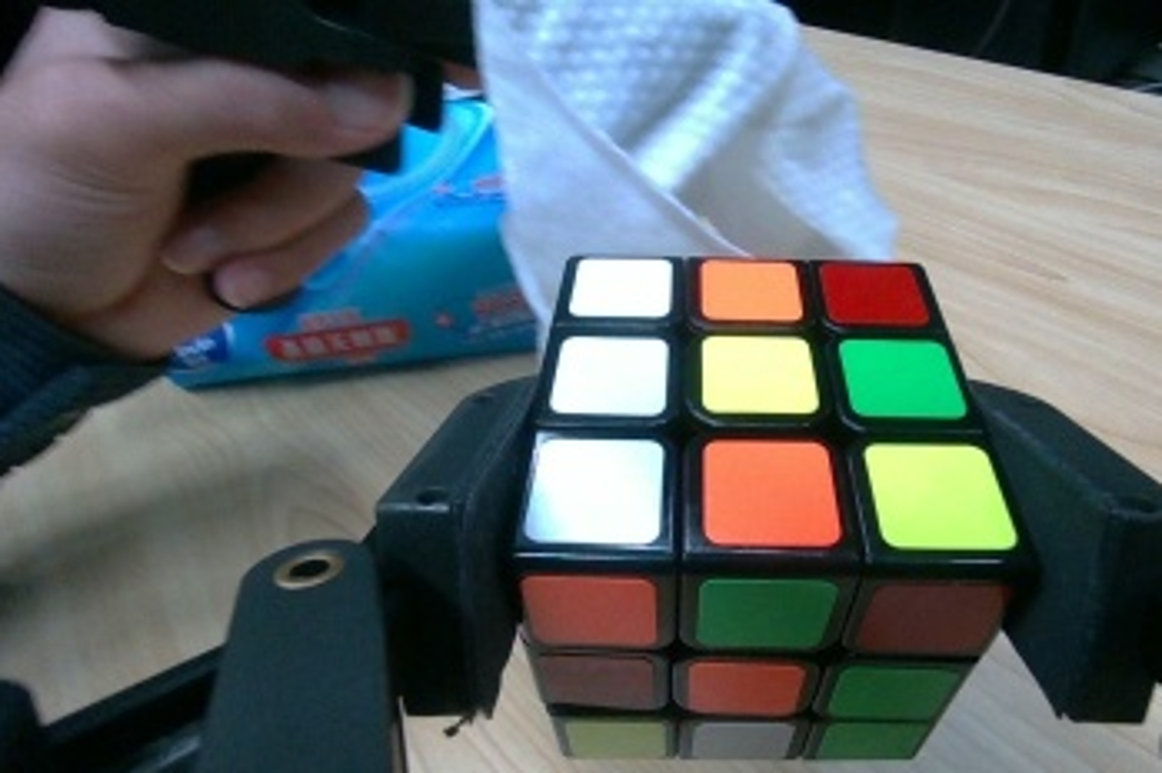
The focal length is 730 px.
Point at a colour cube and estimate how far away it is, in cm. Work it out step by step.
Pixel: (777, 558)
Edge pixels: (524, 508), (1013, 508)
Apparent span = 1013 − 524 = 489 px
True span ≈ 4.9 cm
Distance from the camera = focal length × true span / apparent span = 730 × 4.9 / 489 = 7.3 cm
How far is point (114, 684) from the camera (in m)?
0.214
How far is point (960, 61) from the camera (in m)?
0.472
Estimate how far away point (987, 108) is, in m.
0.419
